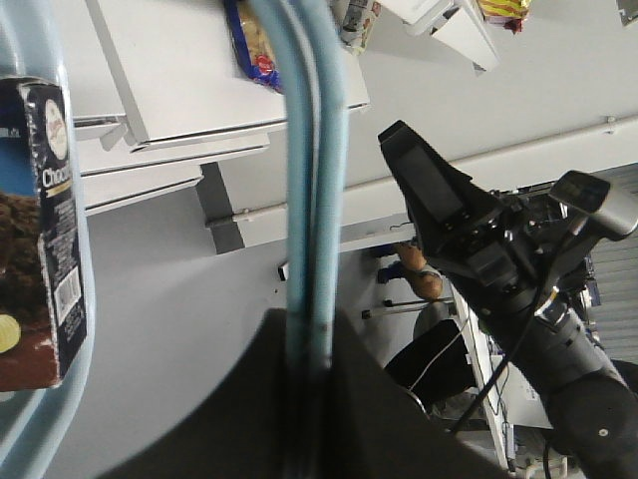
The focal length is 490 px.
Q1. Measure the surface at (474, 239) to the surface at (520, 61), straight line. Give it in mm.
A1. 1020

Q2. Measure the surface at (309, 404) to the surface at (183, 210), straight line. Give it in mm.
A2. 1497

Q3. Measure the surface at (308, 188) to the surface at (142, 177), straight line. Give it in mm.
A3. 1148

